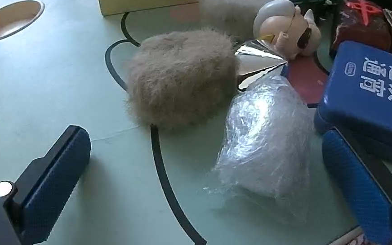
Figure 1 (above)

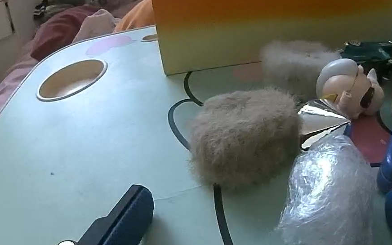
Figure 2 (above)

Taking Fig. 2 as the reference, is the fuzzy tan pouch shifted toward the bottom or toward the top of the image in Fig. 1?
toward the top
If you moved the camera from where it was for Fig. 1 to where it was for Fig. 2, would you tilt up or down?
up
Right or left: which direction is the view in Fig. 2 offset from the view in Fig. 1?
left
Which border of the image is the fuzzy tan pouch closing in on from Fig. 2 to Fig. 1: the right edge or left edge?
left edge
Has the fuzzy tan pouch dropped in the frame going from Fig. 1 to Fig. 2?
yes
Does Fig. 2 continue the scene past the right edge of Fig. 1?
no
